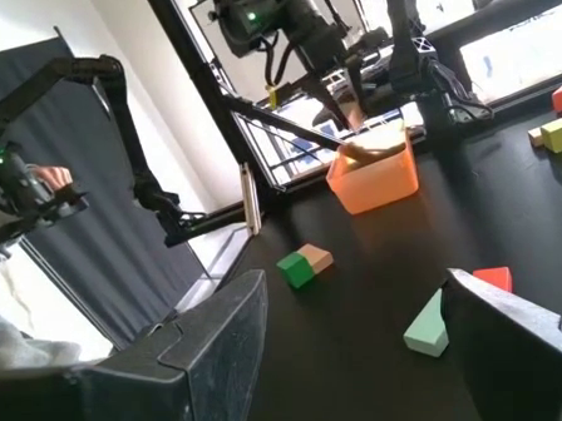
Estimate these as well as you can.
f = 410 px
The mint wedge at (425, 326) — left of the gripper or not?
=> No
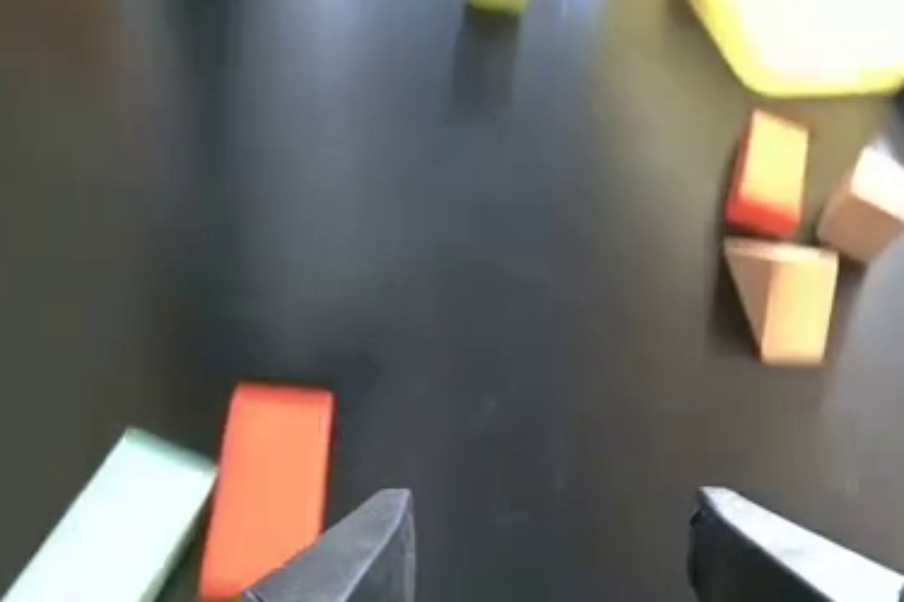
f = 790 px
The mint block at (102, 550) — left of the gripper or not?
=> Yes
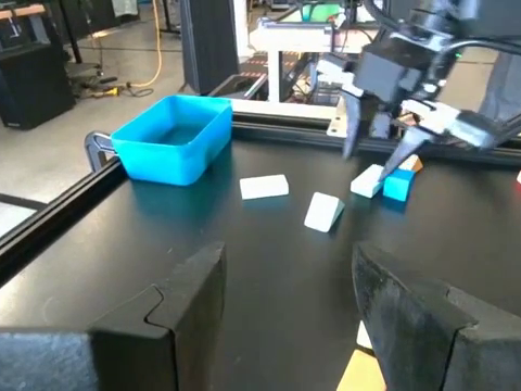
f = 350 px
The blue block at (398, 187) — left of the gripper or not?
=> No
